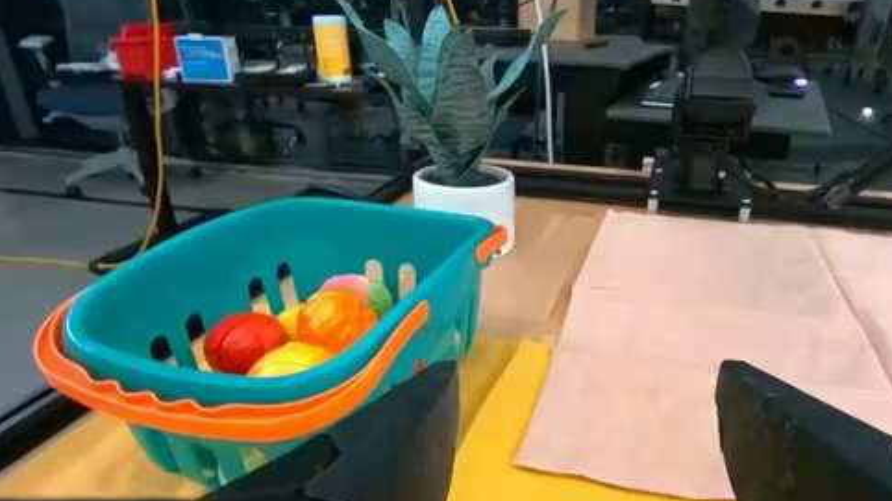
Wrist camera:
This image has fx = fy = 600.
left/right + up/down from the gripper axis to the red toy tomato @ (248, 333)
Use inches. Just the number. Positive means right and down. -6.8, 3.4
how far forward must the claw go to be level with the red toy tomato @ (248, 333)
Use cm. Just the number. 20.9
